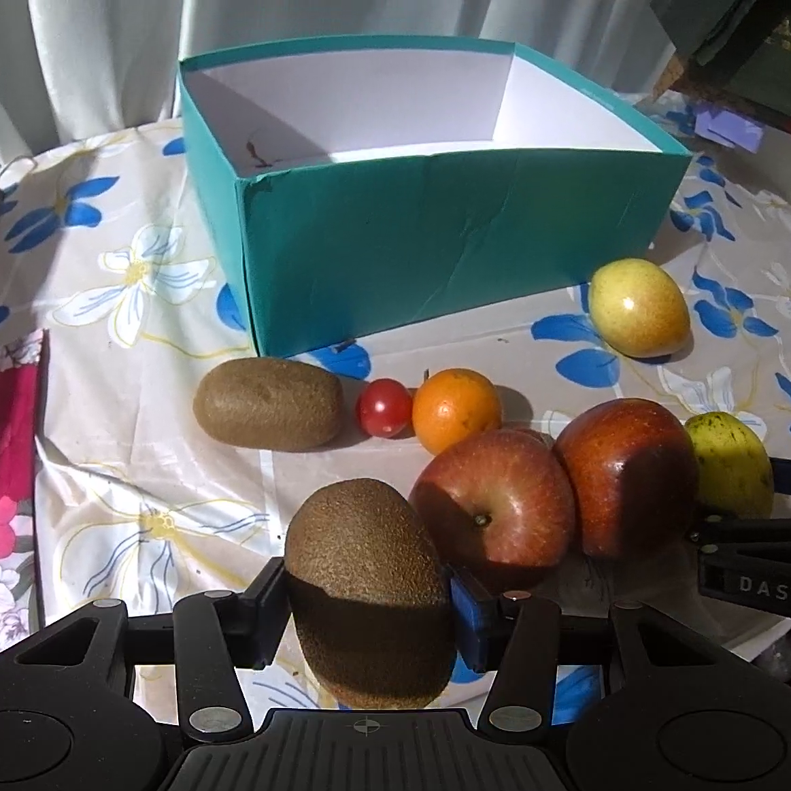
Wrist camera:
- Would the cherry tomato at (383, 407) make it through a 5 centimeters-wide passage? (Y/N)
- Y
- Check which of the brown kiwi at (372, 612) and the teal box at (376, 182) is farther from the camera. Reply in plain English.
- Checking the brown kiwi at (372, 612) against the teal box at (376, 182), the farther from the camera turns out to be the teal box.
